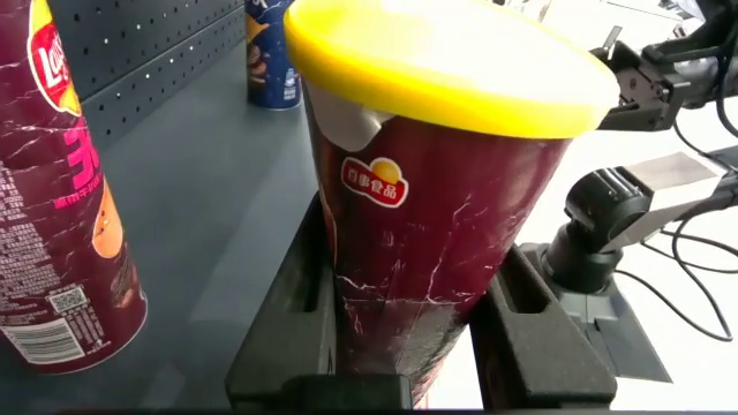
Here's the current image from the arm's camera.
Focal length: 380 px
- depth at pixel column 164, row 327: 23.7 cm
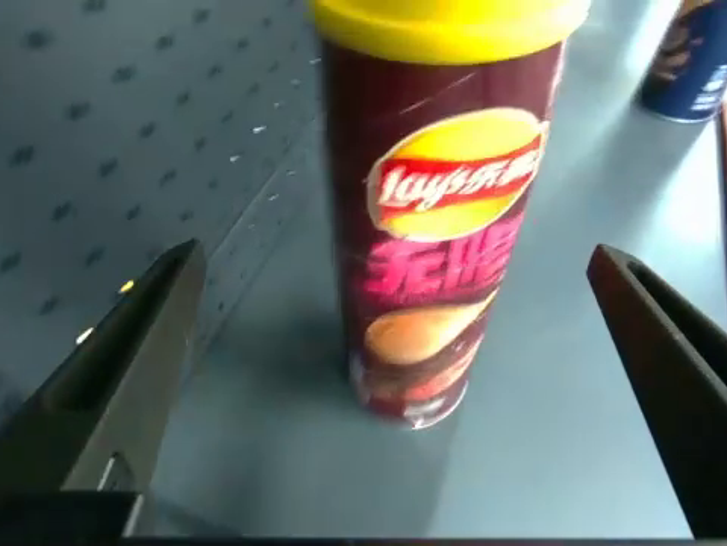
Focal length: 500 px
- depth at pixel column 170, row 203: 23.9 cm
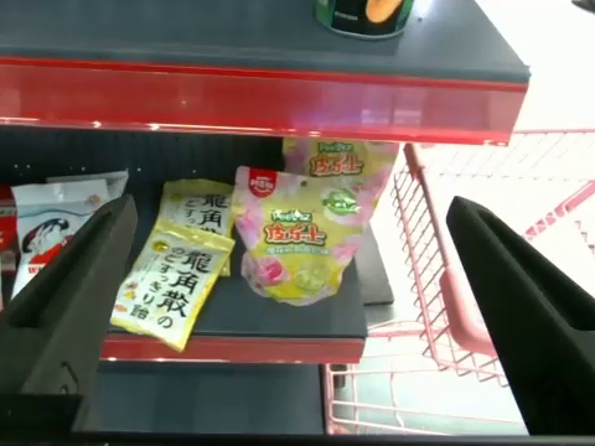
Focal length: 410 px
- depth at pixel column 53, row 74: 24.0 cm
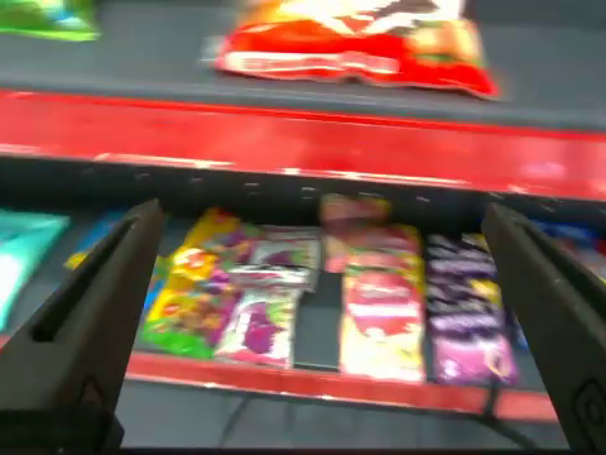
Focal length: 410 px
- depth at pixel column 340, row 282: 64.4 cm
